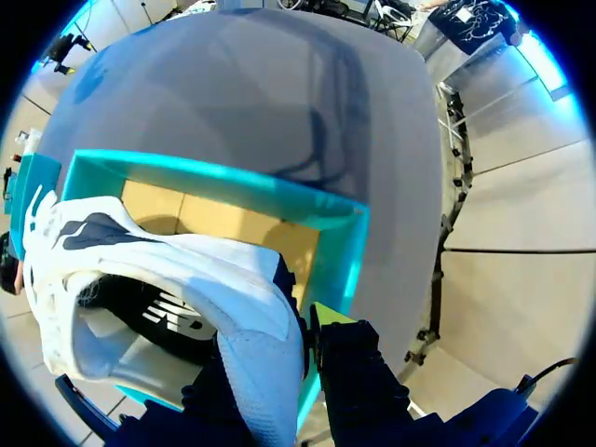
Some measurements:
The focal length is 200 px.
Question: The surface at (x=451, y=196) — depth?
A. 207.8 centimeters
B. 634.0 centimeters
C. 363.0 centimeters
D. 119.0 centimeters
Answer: D.

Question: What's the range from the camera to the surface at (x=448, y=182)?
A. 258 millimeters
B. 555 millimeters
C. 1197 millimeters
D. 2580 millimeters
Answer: C.

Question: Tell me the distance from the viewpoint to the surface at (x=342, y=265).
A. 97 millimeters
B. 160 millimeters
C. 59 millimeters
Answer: B.

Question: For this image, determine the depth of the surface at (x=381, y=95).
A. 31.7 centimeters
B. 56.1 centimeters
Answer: A.

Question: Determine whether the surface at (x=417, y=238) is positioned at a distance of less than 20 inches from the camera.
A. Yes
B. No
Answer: A.

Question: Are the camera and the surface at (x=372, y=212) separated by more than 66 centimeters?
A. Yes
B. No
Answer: B.

